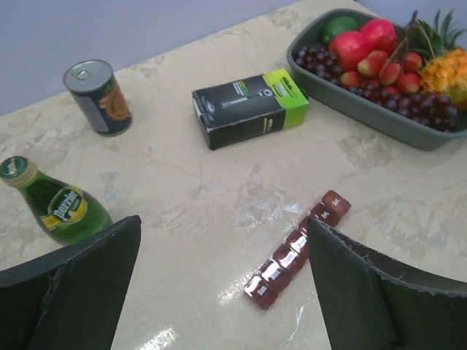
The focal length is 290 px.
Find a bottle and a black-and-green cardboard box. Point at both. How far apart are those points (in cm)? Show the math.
Bottle: at (68, 214), depth ~ 31.2 cm
Black-and-green cardboard box: at (242, 109), depth ~ 47.7 cm
Difference in the image plane ~ 24.9 cm
Depth difference = 47.7 - 31.2 = 16.5 cm
Distance = sqrt(difference in the image plane**2 + depth difference**2) = sqrt(24.9**2 + 16.5**2) = 29.9 cm
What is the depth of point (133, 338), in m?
0.348
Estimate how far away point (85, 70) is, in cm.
44.5
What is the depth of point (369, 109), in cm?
48.5
